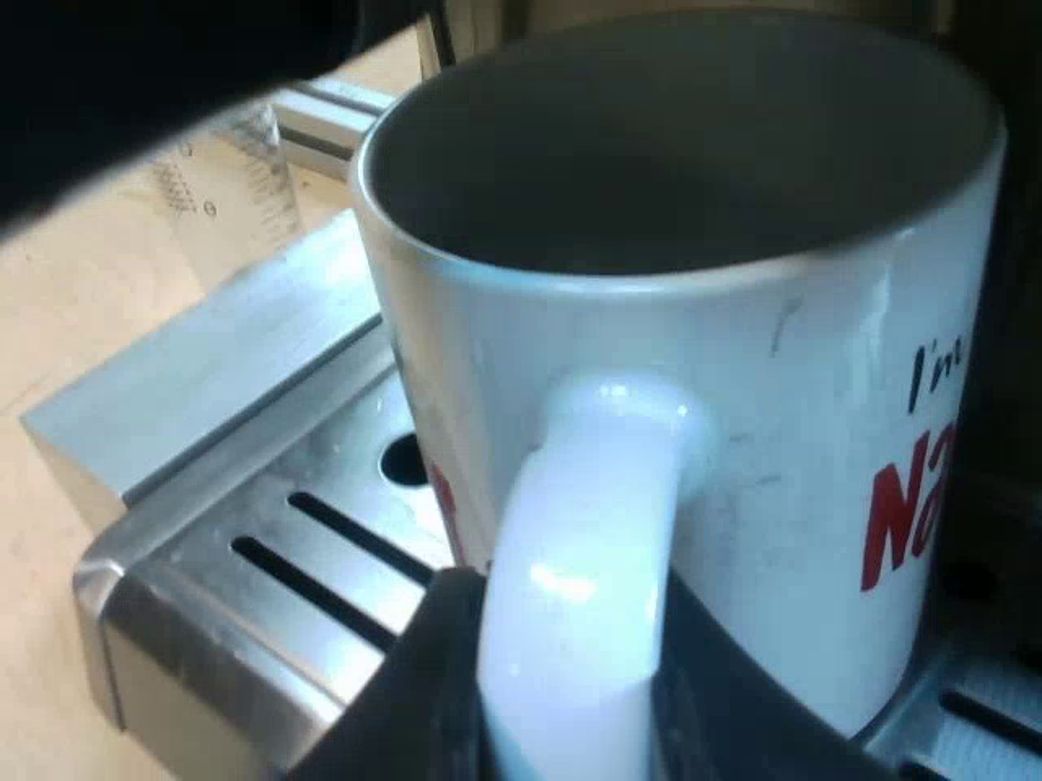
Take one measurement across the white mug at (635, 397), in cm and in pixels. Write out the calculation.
Physical size ≈ 7.2 cm
Edges: (420, 440), (971, 330)
Apparent size = √((971 − 420)² + (440 − 330)²) = 562 px
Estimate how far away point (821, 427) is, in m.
0.11
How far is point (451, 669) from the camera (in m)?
0.08
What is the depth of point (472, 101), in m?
0.16
